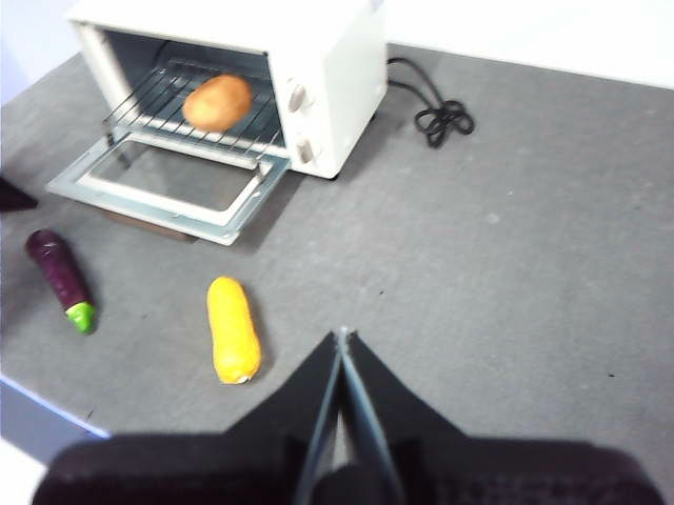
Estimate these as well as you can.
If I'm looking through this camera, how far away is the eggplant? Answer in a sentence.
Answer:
From the lens, the eggplant is about 58.1 cm away.
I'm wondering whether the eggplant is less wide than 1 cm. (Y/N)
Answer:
N
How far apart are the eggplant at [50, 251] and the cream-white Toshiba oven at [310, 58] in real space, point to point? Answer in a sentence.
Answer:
In the real scene, the eggplant at [50, 251] and the cream-white Toshiba oven at [310, 58] are separated by 38.9 cm, point to point.
